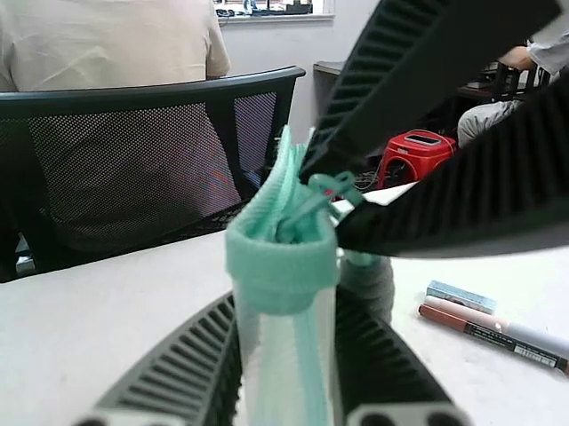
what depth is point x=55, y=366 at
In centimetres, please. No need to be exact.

28

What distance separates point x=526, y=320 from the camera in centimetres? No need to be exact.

30

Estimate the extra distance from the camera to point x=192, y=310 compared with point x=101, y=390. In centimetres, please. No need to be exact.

5

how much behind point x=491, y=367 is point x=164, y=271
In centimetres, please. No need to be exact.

8

